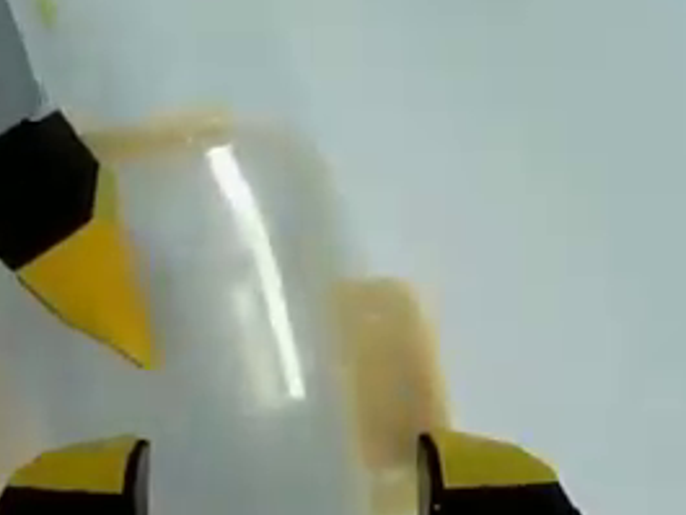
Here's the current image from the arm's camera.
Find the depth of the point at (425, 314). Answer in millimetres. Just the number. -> 219
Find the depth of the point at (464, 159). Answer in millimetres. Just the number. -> 241
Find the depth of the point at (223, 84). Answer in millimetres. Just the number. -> 245
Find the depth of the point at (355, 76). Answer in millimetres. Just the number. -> 251
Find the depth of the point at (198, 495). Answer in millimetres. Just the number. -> 193
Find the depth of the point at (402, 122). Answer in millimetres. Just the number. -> 245
